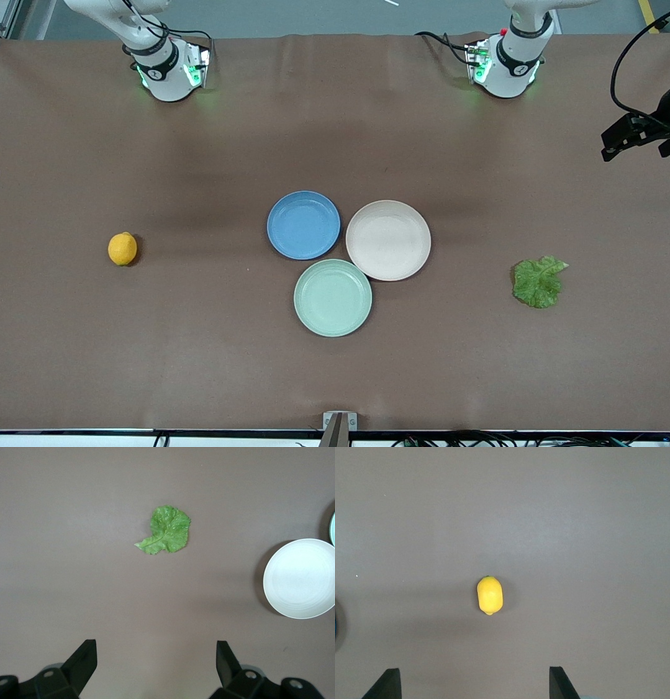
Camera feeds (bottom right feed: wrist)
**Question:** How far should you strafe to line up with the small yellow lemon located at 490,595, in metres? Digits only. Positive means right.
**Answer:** +0.012

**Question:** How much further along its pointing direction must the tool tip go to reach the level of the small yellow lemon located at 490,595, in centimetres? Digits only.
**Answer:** 40.7

